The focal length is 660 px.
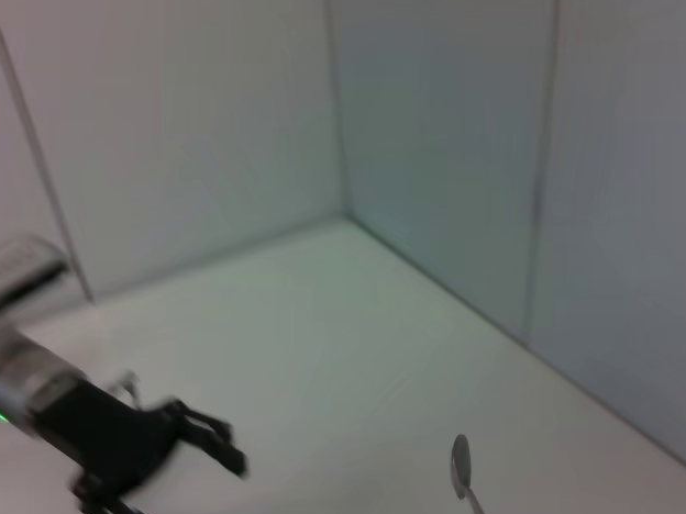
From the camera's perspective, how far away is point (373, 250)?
1004mm

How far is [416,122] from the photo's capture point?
2.624 feet

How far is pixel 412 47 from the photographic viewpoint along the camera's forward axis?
75.5cm

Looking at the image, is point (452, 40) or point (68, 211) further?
point (68, 211)

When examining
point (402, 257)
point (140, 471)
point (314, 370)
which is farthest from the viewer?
point (402, 257)

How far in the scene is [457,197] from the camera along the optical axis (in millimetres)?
774

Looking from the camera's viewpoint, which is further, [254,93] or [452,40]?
[254,93]

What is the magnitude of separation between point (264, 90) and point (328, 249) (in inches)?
10.13

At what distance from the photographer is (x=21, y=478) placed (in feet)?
2.175

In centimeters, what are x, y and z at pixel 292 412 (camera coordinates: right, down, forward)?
(-5.3, 16.5, 70.7)

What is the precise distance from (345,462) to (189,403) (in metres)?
0.202

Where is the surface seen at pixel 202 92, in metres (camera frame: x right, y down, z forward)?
(-0.181, -0.212, 0.865)

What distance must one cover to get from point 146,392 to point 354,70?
48.6 cm

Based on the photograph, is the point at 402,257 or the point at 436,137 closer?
the point at 436,137

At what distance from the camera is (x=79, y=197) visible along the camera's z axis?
849 millimetres

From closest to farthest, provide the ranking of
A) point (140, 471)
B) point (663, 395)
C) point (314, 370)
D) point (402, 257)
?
point (140, 471)
point (663, 395)
point (314, 370)
point (402, 257)

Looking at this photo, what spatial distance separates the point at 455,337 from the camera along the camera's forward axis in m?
0.792

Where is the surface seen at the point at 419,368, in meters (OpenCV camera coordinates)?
(0.086, 0.126, 0.749)

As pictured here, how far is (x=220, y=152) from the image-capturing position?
91.2 centimetres

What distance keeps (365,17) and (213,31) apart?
0.190m

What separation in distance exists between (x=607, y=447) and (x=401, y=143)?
1.404 ft

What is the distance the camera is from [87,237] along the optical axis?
2.873 ft

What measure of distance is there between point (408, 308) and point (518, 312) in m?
0.158
